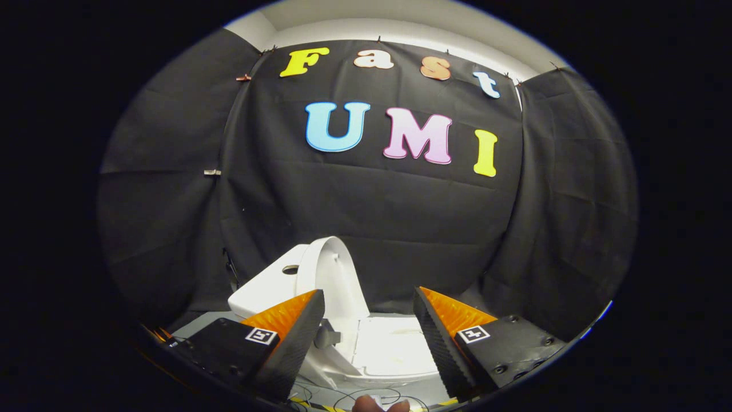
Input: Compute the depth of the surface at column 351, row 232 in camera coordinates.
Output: 952 mm.
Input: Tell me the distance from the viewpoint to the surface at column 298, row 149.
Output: 854 mm.
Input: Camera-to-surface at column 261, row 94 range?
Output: 770 mm.
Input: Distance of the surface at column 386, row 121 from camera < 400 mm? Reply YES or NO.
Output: NO.
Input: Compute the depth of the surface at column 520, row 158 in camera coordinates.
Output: 919 mm.
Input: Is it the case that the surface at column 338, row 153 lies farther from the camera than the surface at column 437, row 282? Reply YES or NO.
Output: NO.
